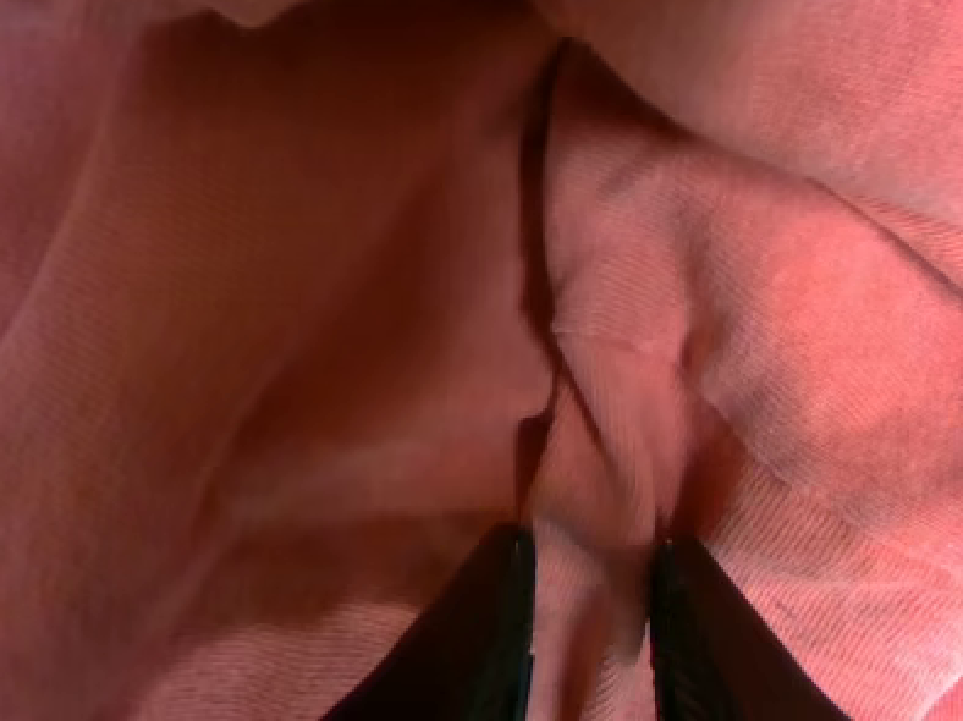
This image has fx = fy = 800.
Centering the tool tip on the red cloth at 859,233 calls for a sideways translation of 3cm to the right.
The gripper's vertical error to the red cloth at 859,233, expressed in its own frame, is 4cm up.
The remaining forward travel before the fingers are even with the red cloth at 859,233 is 1cm.
